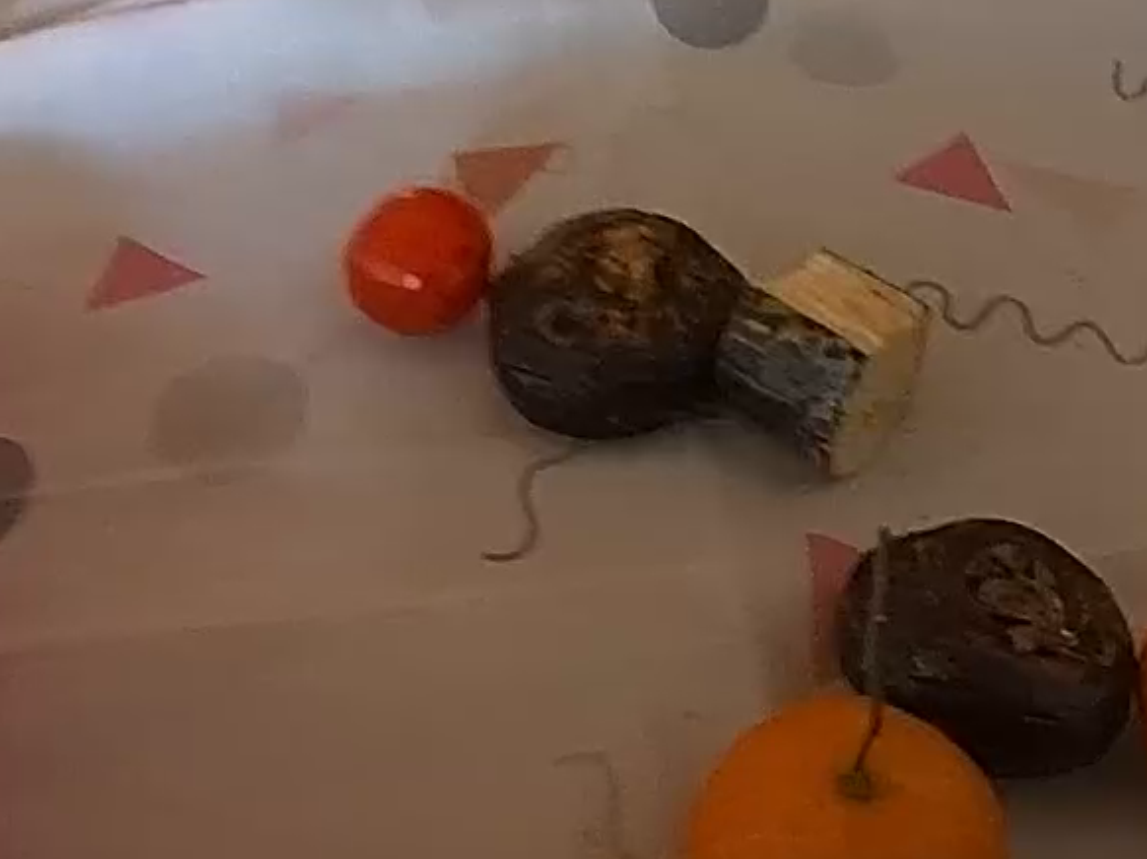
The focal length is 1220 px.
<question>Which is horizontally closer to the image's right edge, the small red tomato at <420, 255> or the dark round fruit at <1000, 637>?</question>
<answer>the dark round fruit</answer>
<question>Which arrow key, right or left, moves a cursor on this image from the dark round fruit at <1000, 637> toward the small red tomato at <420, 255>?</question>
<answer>left</answer>
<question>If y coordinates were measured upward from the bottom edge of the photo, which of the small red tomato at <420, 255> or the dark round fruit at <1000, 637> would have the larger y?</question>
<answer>the small red tomato</answer>
